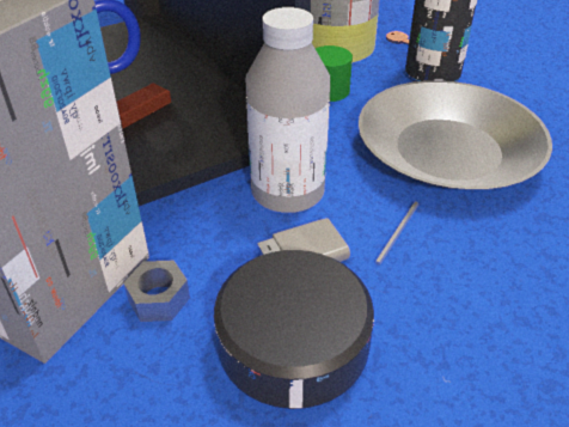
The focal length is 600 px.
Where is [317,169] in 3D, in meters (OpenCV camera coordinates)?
(0.022, -0.030, 0.405)

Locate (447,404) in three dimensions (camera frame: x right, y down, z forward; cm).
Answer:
(8.4, 9.8, 31.2)

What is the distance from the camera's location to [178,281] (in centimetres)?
35.2

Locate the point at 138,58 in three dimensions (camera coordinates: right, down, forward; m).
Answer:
(-0.140, -0.149, 0.563)

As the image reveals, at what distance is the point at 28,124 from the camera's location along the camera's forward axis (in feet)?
0.862

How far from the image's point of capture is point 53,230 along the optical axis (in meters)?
0.300

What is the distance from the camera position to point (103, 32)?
0.603 metres

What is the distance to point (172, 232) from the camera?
1.332ft

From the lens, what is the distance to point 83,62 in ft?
0.914

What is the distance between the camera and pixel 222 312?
31.2 cm

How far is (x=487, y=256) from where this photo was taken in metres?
0.389

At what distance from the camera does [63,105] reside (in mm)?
277
